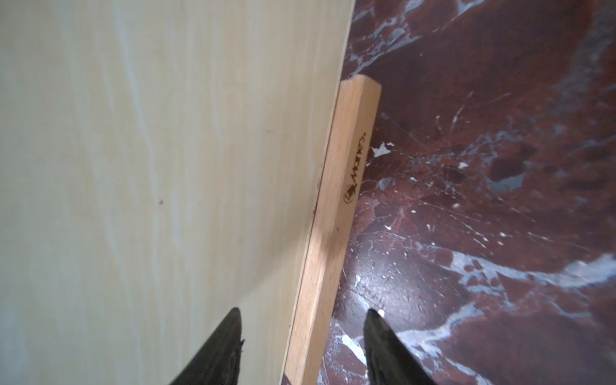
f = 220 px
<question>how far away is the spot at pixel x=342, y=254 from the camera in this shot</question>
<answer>0.134m</answer>
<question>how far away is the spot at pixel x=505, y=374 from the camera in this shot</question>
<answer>0.145m</answer>
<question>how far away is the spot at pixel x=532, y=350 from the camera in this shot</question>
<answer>0.137m</answer>
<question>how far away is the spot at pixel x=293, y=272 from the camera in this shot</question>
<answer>0.139m</answer>
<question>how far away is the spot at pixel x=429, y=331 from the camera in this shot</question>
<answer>0.162m</answer>
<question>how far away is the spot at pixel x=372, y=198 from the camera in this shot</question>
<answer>0.169m</answer>
